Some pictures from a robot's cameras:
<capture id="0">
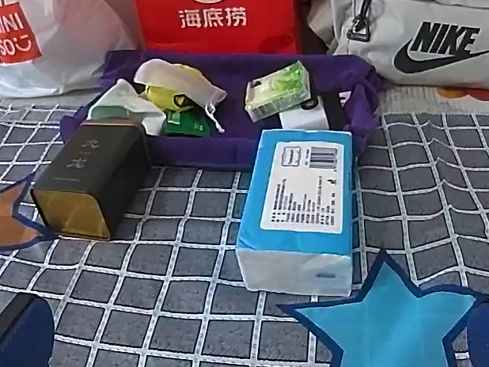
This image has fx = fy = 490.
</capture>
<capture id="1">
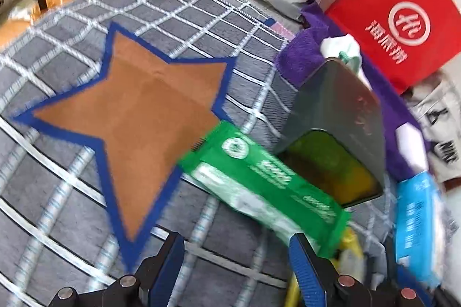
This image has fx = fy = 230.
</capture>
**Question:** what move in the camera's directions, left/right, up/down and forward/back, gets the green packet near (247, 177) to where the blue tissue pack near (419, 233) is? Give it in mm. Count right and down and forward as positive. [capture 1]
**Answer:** [217, 67, 58]

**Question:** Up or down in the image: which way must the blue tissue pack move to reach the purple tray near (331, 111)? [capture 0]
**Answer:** up

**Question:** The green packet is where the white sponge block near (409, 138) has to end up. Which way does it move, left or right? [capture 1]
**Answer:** left

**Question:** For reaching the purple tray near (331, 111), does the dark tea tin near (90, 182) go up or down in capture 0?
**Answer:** up

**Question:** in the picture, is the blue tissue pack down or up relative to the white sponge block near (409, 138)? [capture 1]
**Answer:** down

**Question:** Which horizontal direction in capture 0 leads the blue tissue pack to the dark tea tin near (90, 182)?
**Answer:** left

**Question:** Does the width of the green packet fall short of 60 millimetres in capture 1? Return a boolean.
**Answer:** True

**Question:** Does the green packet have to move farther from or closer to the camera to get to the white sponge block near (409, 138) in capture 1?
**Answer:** farther

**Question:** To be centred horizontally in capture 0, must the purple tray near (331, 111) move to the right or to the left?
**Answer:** left

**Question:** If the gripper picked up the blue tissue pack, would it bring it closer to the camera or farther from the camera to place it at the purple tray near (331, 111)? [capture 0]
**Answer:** farther

